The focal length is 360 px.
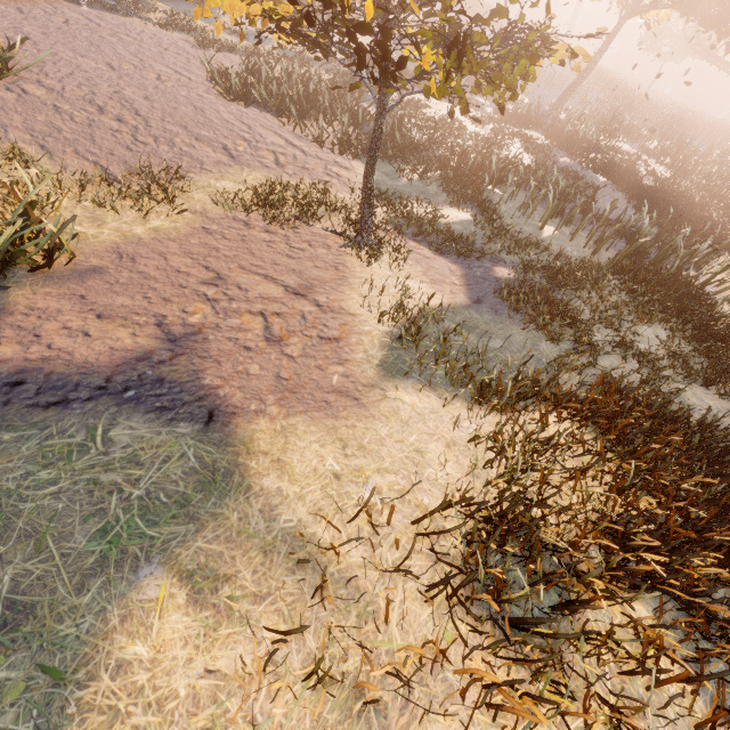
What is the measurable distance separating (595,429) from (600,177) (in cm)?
1886

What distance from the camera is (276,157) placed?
9.87m

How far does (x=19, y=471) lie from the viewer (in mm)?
2855

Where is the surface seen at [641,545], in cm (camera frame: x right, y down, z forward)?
(249, 163, 329)

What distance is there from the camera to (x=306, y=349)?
4750 millimetres

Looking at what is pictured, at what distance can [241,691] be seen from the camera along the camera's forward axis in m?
2.14

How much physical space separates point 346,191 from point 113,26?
1218 cm

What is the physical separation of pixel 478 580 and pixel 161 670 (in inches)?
82.2

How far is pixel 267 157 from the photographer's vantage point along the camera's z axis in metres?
9.74

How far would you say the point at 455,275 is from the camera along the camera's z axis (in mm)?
7613

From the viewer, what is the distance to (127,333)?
4.31m

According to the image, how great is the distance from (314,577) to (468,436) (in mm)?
2241

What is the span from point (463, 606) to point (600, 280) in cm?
861

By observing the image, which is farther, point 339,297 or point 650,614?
point 339,297

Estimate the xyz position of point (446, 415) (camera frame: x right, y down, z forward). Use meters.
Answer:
(0.96, 0.60, 4.31)

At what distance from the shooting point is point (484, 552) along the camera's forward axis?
3115 mm

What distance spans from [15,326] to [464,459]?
16.8ft

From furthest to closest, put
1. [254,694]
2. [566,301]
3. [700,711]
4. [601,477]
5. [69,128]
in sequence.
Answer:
[69,128] → [566,301] → [601,477] → [700,711] → [254,694]

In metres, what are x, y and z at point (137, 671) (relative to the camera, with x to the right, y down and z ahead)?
(-1.32, 1.78, 2.12)

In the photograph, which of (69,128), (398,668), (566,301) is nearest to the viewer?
(398,668)

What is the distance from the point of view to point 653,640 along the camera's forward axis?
9.14 feet

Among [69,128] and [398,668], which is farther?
[69,128]

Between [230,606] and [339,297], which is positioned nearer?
[230,606]
